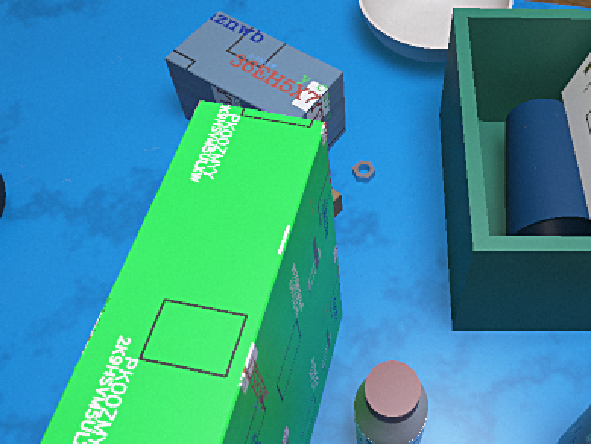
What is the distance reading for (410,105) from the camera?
585 millimetres

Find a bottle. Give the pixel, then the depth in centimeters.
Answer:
(391,414), 35.3 centimeters

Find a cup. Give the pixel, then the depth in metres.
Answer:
(544, 175), 0.451 metres

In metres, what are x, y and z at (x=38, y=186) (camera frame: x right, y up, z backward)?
(-0.202, 0.029, -0.574)

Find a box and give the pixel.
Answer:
(255, 75)

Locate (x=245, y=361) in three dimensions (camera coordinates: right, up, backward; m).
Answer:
(-0.017, -0.050, -0.250)

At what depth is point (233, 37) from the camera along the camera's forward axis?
541 mm

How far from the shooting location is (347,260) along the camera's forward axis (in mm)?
512

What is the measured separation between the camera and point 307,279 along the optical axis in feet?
1.09

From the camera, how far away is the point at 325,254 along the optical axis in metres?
0.37

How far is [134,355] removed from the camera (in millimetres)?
256

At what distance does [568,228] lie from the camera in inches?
19.33

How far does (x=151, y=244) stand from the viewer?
279 mm
